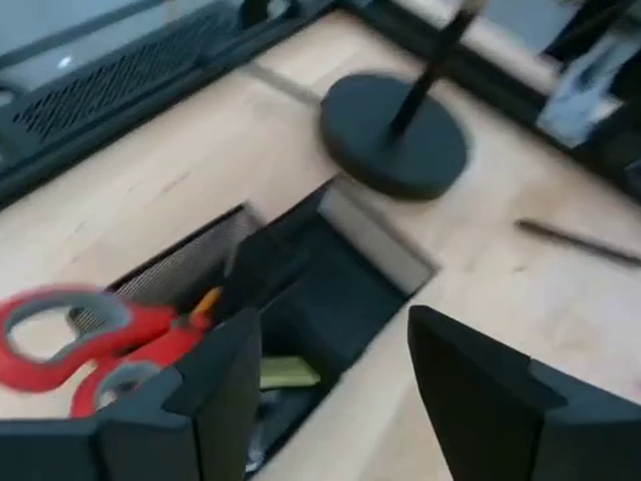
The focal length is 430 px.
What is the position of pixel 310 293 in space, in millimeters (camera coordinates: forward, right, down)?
(324, -8, 40)

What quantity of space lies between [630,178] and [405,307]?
0.334 meters

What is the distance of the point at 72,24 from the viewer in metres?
1.692

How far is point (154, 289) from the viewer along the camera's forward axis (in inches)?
8.36

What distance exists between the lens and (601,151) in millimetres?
497

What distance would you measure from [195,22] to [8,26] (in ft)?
4.231

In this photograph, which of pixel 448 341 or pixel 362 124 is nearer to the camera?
pixel 448 341

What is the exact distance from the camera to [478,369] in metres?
0.074

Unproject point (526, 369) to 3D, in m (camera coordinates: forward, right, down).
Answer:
(0.072, 0.033, 0.021)

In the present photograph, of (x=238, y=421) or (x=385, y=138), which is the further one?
(x=385, y=138)

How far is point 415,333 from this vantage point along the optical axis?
100mm

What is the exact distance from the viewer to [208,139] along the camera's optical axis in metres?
0.379

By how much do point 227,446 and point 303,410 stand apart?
208 millimetres

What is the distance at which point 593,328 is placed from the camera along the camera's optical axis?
1.278 ft

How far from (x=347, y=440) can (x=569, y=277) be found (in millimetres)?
269

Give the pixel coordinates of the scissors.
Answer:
[80,344]

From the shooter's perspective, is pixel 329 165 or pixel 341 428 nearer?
pixel 341 428

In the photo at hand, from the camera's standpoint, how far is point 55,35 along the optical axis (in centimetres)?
163.1
